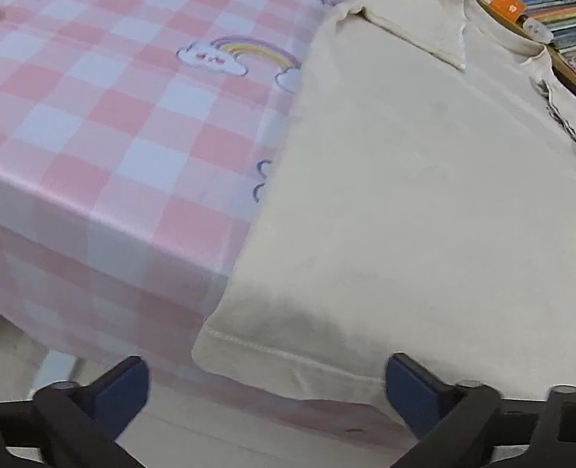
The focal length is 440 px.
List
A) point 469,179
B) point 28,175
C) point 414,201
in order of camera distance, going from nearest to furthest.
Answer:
point 28,175, point 414,201, point 469,179

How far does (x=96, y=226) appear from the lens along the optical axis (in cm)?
15.6

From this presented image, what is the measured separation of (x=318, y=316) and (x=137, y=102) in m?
0.131

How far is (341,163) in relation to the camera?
22.5 cm

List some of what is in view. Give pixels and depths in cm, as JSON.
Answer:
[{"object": "cream short-sleeved shirt", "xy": [433, 202], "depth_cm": 23.9}, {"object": "pink checked tablecloth", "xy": [62, 132], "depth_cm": 17.0}]

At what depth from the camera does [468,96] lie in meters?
0.363

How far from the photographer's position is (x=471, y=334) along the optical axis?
7.65 inches

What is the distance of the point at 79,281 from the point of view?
182mm

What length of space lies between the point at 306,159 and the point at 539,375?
0.170 m

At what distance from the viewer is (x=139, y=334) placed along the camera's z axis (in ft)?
0.668

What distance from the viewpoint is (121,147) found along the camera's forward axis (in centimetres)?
17.7

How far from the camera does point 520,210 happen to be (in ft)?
0.923

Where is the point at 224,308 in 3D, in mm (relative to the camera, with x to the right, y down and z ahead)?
(-24, 28, 164)

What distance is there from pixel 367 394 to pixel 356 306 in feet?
0.147

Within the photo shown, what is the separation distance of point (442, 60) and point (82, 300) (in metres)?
0.380

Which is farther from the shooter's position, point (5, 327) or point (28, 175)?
point (5, 327)

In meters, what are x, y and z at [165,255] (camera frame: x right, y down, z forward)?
(-0.046, 0.008, 0.161)

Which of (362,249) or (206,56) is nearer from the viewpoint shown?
(362,249)
